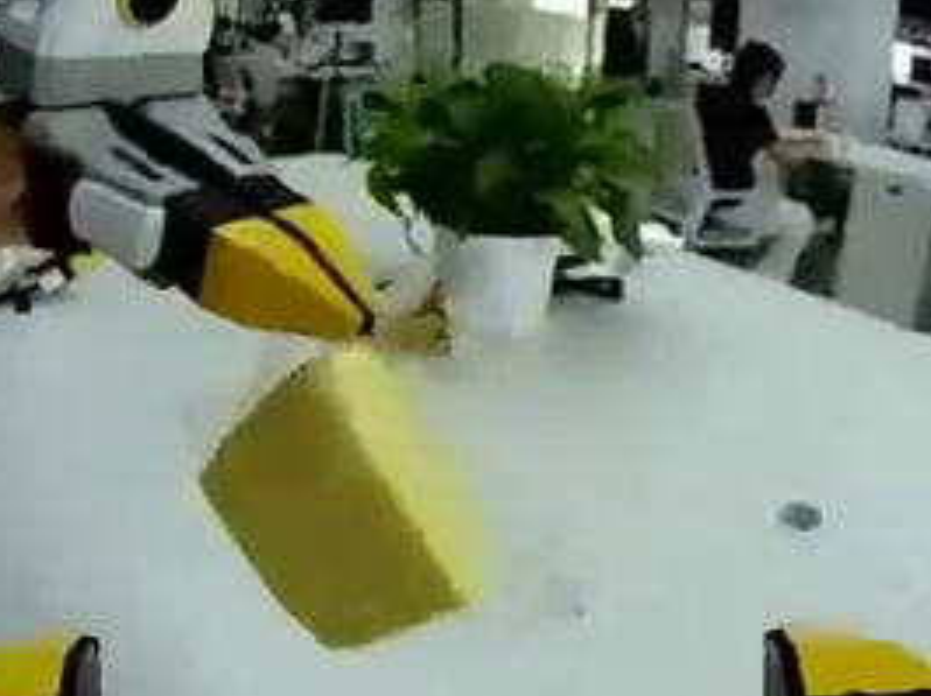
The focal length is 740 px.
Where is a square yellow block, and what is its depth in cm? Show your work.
Pixel: (341, 498)
Edge pixels: (277, 382), (412, 627)
Size in the image = √((412 − 277)² + (627 − 382)²) = 280 px
True size ≈ 8.7 cm
Distance from the camera = focal length × true size / size in the image = 740 × 8.7 / 280 = 23.0 cm
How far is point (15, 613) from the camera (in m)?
0.413
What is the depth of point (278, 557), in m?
0.236
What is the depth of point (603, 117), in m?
0.792
